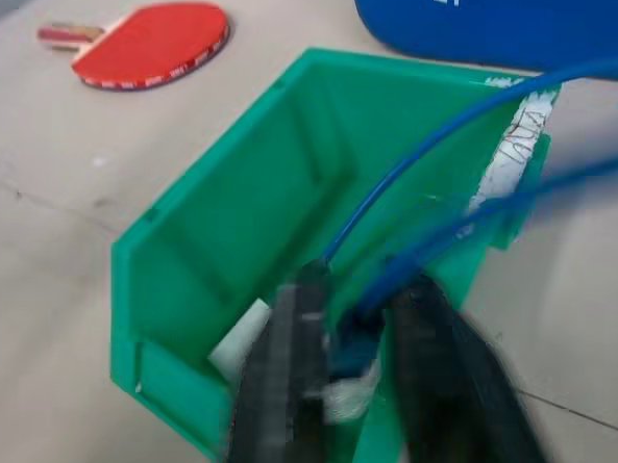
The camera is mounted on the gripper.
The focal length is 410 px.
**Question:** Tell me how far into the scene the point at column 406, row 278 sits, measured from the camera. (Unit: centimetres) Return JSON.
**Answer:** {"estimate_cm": 8.0}

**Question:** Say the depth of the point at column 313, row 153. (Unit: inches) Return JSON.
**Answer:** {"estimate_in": 8.3}

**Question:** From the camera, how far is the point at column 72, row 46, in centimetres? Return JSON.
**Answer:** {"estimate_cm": 44.5}

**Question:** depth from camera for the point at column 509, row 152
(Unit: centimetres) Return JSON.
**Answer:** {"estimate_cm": 13.4}

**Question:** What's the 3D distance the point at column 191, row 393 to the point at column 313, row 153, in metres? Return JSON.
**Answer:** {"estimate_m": 0.126}

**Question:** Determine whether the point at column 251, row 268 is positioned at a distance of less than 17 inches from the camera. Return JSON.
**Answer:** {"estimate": true}

